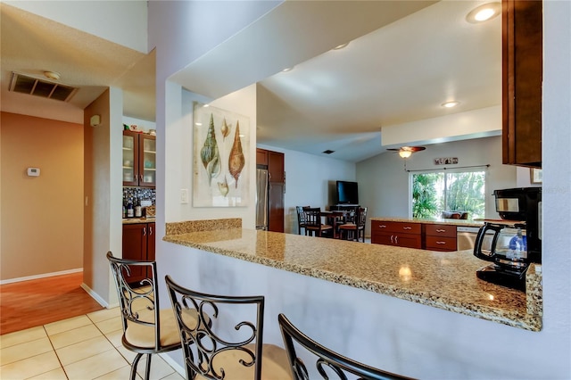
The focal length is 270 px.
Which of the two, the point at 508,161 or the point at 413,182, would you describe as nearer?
the point at 508,161

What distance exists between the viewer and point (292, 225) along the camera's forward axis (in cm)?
696

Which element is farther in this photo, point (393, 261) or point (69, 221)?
point (69, 221)

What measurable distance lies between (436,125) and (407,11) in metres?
3.64

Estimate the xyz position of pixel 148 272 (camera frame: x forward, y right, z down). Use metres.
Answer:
(3.58, -1.79, 1.08)

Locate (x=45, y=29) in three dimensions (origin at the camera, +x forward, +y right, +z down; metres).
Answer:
(1.91, -1.67, -1.11)

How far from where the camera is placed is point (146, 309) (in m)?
1.52

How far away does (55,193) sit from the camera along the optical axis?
4.17 m

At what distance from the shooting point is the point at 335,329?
3.57 ft

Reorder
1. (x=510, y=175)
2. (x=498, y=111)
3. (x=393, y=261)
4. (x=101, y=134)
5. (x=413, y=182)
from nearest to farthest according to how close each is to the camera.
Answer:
(x=393, y=261) → (x=101, y=134) → (x=498, y=111) → (x=510, y=175) → (x=413, y=182)

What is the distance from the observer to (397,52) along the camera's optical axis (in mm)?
2486

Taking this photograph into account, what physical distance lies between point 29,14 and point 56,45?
0.36 metres

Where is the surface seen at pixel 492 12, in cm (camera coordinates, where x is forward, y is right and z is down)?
(192, 145, -124)

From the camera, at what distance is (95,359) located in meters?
2.07

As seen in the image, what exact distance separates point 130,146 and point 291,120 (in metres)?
2.40

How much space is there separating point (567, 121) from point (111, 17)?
106 inches

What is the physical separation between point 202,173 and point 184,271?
777 millimetres

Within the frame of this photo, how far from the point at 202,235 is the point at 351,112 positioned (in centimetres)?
303

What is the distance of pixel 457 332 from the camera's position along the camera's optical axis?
0.79 meters

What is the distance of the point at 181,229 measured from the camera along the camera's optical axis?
6.75 feet

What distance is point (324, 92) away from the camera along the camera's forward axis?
3412 millimetres

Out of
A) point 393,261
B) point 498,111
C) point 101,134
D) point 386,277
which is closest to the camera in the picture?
point 386,277

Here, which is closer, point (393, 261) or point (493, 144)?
point (393, 261)
